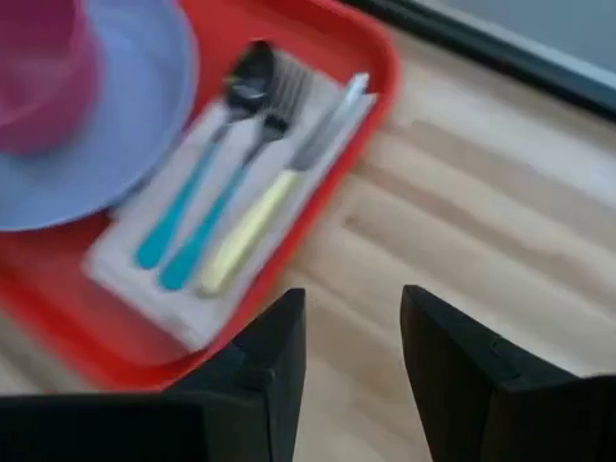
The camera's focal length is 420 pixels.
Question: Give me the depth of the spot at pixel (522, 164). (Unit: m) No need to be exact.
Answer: Approximately 0.32 metres.

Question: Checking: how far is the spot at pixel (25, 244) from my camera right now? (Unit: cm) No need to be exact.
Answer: Roughly 34 centimetres.

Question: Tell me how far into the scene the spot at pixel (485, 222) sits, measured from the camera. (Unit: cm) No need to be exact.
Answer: Maybe 31 centimetres.

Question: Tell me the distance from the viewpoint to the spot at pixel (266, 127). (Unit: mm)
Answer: 340 millimetres or so.

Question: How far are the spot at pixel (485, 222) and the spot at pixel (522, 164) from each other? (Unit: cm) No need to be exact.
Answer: roughly 6 centimetres

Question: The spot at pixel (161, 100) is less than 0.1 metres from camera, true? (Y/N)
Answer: N.

